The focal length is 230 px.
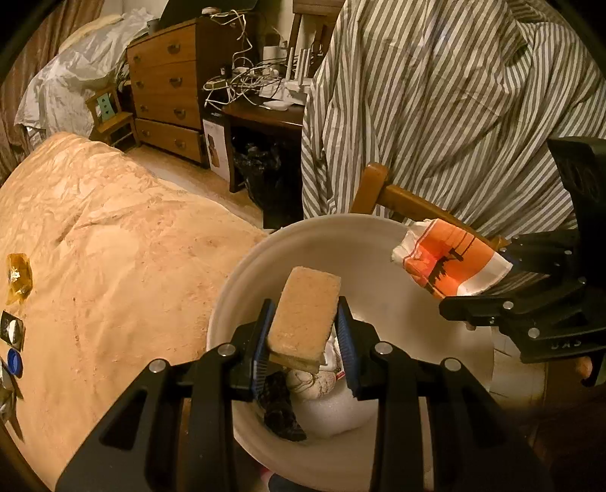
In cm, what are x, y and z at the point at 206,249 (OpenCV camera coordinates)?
(-10.1, -0.1, 22.1)

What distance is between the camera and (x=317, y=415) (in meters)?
0.255

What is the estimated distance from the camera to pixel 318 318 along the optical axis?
0.098 m

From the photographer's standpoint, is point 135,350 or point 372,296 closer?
point 135,350

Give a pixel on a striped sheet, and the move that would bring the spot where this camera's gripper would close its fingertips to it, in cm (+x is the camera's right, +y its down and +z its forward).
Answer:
[455,94], offset (36.4, -41.5, 25.2)

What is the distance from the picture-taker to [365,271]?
0.282m

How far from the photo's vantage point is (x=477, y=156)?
44.8 cm

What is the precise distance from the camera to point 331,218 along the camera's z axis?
0.224 metres

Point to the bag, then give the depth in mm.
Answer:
(451,265), 151 mm

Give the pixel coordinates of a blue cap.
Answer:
(15, 361)

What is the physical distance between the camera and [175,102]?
0.872m

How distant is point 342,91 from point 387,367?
2.099 feet

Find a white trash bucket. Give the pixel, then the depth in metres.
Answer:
[265, 249], 0.189 metres

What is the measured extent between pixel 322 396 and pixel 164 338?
212 mm

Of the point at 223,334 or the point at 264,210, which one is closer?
the point at 223,334

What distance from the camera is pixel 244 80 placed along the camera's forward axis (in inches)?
29.27

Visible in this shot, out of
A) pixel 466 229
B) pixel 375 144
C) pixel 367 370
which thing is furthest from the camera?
pixel 375 144

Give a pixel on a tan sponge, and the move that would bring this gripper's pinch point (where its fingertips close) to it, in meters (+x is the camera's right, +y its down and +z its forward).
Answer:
[305, 312], offset (0.000, -0.008, -0.031)

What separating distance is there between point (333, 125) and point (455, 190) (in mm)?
382

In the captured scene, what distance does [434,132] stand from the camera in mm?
474

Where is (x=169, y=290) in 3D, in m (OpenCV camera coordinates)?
(-0.127, 0.038, 0.187)

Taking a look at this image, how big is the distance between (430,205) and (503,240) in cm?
12.7

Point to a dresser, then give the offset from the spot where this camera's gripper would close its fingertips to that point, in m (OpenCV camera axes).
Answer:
(171, 87), offset (-0.681, -0.857, 0.674)
